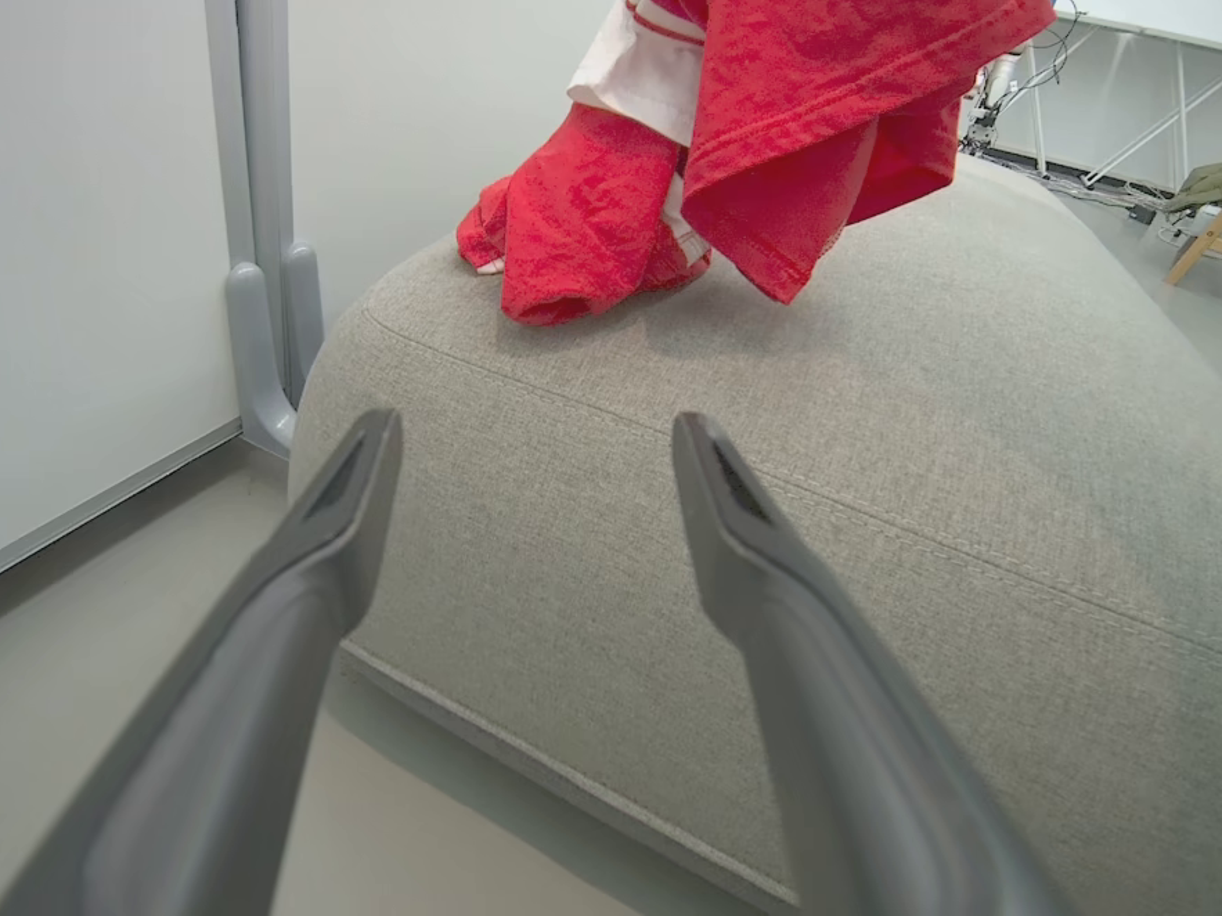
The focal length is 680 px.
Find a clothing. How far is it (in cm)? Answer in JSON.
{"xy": [808, 28], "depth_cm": 25.8}
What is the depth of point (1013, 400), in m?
0.315
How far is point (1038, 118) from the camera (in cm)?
321.5
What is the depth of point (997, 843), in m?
0.050
